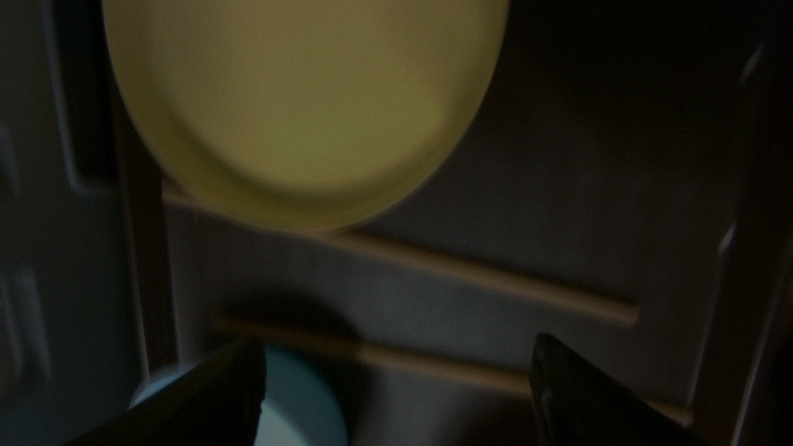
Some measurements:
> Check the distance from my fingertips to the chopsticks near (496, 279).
10.2 cm.
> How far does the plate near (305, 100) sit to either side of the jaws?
4.2 cm left or so.
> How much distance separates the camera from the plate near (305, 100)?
Maybe 19.1 cm.
